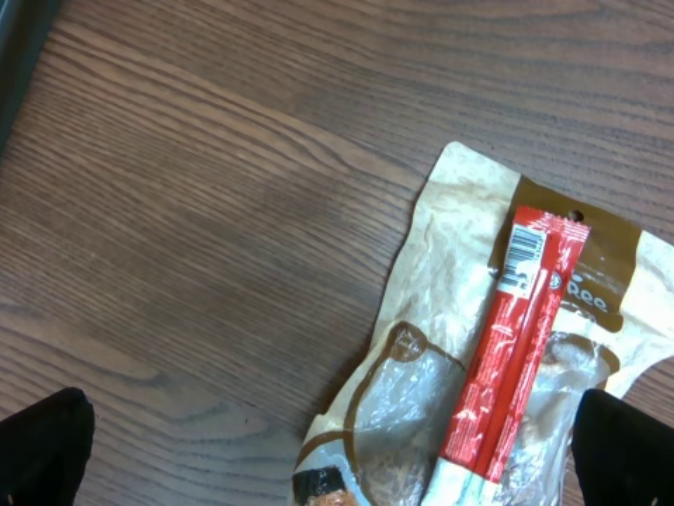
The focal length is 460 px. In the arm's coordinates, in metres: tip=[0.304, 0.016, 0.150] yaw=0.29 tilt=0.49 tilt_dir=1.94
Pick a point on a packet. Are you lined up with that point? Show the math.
Packet: pixel (626, 323)
Where the gripper would land: (338, 324)
Gap right in the picture ≈ 0.143 m
Gap up in the picture ≈ 0.005 m
Picture right, in the arm's axes = (cos(yaw), sin(yaw)) = (cos(0.29), sin(0.29)) = (0.958, 0.286)
Picture up, in the arm's axes = (-sin(yaw), cos(yaw)) = (-0.286, 0.958)
Move = gap right · picture right + gap up · picture up = 0.143 · (0.958, 0.286) + 0.005 · (-0.286, 0.958) = (0.136, 0.046) m
New position = tip + move = (0.304, 0.016) + (0.136, 0.046) = (0.440, 0.062) m
Length of the move = √(0.136² + 0.046²) = 0.144 m
Lined up (within 0.02 m)? 0.144 ≥ 0.02, so no
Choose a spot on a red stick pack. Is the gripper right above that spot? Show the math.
Red stick pack: pixel (548, 238)
Where the gripper would land: (338, 324)
Gap right in the picture ≈ 0.099 m
Gap up in the picture ≈ 0.047 m
Picture right, in the arm's axes = (cos(yaw), sin(yaw)) = (cos(0.29), sin(0.29)) = (0.958, 0.286)
Picture up, in the arm's axes = (-sin(yaw), cos(yaw)) = (-0.286, 0.958)
Move = gap right · picture right + gap up · picture up = 0.099 · (0.958, 0.286) + 0.047 · (-0.286, 0.958) = (0.081, 0.073) m
New position = tip + move = (0.304, 0.016) + (0.081, 0.073) = (0.385, 0.089) m
Length of the move = √(0.081² + 0.073²) = 0.109 m
Lined up (within 0.02 m)? 0.109 ≥ 0.02, so no
